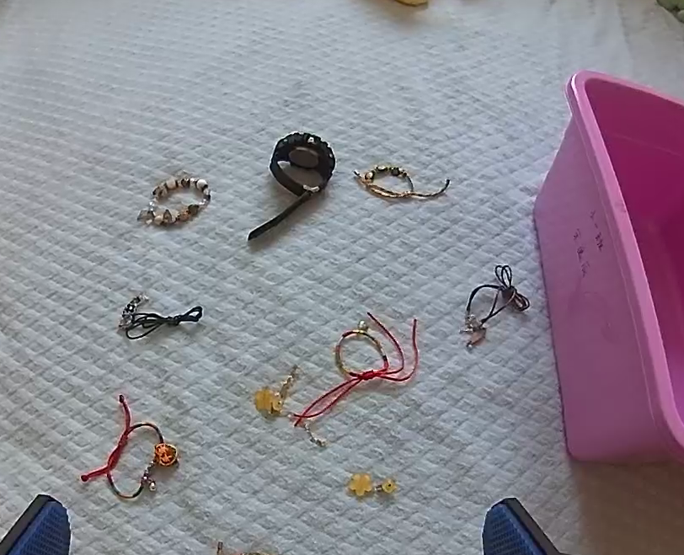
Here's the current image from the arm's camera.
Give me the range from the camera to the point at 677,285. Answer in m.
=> ~0.544 meters
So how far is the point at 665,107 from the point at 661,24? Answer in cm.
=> ~66.9 centimeters
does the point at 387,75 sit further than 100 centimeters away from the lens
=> no
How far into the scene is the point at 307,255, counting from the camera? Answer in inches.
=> ~20.1 inches
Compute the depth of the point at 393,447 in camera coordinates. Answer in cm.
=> ~43.1 centimeters
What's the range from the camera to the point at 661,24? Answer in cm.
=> ~86.1 centimeters
